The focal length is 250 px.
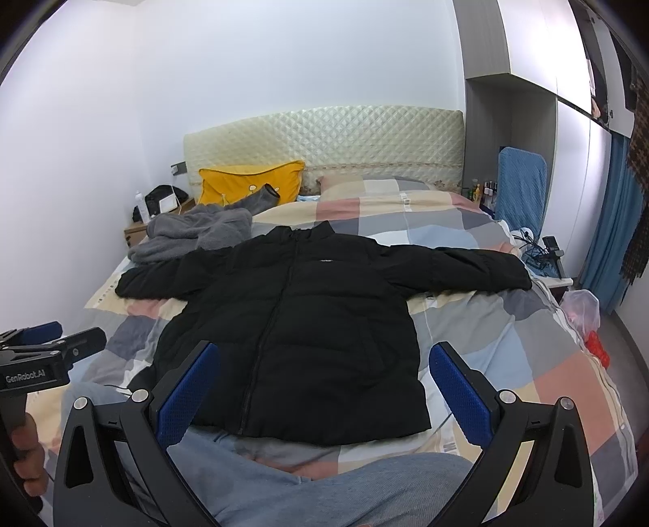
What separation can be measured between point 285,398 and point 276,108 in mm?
1497

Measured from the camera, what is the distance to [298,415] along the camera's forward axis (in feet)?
1.011

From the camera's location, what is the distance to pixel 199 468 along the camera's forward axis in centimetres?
25.8

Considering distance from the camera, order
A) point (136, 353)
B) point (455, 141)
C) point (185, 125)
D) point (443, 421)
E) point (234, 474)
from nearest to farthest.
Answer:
point (234, 474)
point (443, 421)
point (136, 353)
point (455, 141)
point (185, 125)

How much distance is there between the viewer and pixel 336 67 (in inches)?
43.14

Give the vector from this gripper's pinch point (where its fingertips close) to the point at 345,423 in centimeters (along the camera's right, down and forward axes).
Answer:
(3.2, 17.8, 17.1)

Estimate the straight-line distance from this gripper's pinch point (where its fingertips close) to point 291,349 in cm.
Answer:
30.5

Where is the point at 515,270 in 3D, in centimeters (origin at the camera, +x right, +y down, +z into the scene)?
(56.3, 0.1, 56.9)

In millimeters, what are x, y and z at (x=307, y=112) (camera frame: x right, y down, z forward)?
(-84, -894, 1209)

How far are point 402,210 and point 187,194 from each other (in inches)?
59.16

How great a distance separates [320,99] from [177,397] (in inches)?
60.92

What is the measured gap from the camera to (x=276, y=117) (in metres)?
1.226

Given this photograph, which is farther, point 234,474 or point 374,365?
point 374,365

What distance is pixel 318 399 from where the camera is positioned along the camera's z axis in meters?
0.329

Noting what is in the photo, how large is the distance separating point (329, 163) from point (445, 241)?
2.779 feet

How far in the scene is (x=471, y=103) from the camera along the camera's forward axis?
1.054 meters

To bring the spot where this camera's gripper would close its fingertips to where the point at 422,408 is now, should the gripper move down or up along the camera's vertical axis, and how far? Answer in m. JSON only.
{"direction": "down", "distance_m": 0.162}

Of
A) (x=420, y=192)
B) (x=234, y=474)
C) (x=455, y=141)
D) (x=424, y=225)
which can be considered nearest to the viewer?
(x=234, y=474)

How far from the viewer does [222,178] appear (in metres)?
1.302

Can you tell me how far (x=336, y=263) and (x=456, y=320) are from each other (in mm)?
343

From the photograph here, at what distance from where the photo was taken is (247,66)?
43.48 inches

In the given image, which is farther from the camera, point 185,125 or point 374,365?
point 185,125

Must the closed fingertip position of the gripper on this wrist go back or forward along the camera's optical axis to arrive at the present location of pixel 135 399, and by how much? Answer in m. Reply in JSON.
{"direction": "back", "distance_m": 0.070}

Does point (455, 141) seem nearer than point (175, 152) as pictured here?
Yes

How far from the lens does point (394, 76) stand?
1.089 meters

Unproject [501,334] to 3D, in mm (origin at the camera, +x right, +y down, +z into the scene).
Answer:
(407, 148, 447)

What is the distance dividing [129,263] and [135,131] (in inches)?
47.64
